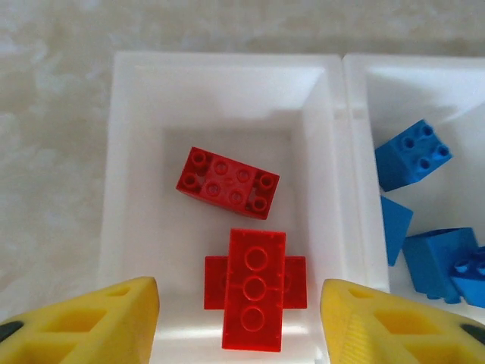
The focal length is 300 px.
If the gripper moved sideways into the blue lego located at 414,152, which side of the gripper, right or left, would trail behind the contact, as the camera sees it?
left
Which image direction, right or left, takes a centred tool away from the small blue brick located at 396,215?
left
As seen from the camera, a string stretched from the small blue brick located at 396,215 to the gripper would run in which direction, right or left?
left
